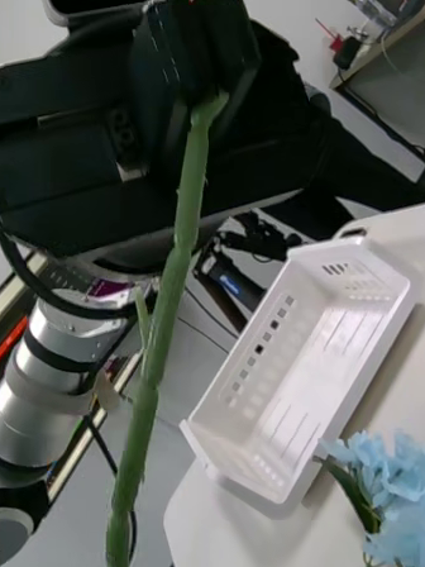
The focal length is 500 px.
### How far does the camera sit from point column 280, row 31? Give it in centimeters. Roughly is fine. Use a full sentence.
From the viewpoint of this photo, point column 280, row 31 is 239 cm away.

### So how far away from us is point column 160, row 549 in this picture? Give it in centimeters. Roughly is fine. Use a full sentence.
The range from the camera to point column 160, row 549 is 243 cm.

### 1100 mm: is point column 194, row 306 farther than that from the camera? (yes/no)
yes

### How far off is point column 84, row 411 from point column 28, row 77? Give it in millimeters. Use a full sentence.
The direct distance between point column 28, row 77 and point column 84, row 411 works out to 287 mm.

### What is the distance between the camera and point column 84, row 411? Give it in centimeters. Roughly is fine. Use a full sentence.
Point column 84, row 411 is at a depth of 38 cm.

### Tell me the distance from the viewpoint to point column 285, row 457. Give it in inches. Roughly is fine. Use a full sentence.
The camera sees point column 285, row 457 at a depth of 28 in.

